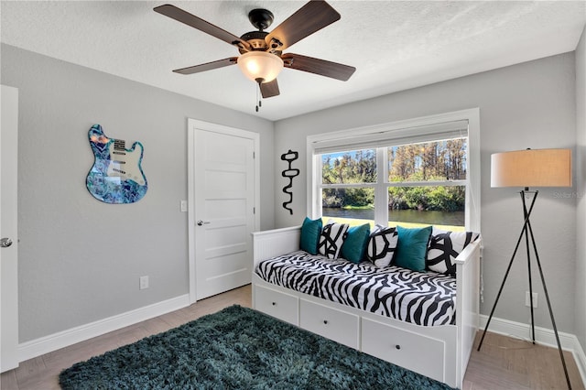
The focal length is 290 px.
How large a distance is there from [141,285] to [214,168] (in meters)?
1.45

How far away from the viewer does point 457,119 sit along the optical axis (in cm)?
262

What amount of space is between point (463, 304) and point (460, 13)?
1763 mm

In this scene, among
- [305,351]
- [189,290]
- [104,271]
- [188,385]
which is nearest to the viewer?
[188,385]

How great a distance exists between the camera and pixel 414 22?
70.7 inches

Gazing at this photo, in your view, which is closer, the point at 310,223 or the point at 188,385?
the point at 188,385

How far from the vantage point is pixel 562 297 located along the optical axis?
217 centimetres

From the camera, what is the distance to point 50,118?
7.35ft

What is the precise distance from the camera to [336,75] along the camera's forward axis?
1.87 meters

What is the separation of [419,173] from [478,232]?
78 centimetres

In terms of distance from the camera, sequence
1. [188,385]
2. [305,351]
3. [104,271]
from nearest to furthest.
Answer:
[188,385] < [305,351] < [104,271]

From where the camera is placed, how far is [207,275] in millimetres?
3316

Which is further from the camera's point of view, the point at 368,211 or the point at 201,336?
the point at 368,211

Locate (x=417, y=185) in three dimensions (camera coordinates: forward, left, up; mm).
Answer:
(2926, -1282, 99)

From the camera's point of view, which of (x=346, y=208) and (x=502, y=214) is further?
(x=346, y=208)

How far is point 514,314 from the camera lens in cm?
236

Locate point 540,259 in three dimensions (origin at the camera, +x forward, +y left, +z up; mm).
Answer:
(2254, -1958, -510)

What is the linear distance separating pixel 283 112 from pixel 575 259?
125 inches

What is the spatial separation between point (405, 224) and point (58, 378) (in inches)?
121

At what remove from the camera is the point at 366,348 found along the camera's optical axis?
6.82 feet

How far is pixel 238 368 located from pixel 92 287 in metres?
1.50

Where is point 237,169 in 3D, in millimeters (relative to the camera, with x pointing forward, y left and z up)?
(3656, 710, 323)

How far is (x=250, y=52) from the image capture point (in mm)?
1537
